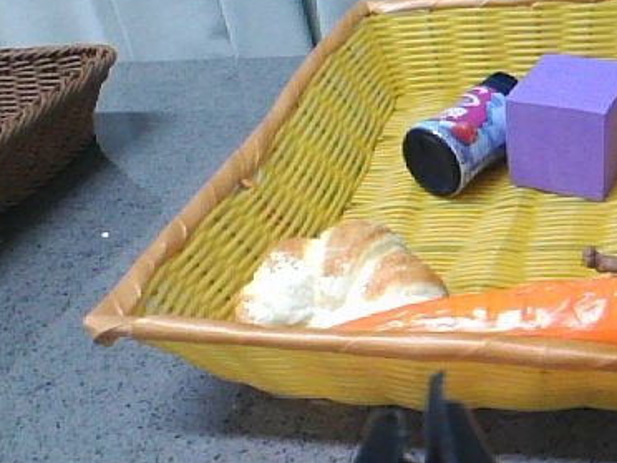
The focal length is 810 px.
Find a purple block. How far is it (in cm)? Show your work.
Position in the image: (571, 110)
Opposite edges: (561, 193), (578, 57)
Apparent size = sqrt((578 - 561)**2 + (193 - 57)**2) = 137 px
Real size ~ 8.1 cm
Distance = focal length * real size / apparent size = 810 * 8.1 / 137 = 47.9 cm
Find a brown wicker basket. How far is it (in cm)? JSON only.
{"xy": [25, 113], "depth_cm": 53.7}
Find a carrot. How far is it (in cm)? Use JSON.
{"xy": [616, 309], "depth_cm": 29.9}
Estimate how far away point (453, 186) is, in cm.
48.6
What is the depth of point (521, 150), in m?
0.48
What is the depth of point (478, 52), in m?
0.60
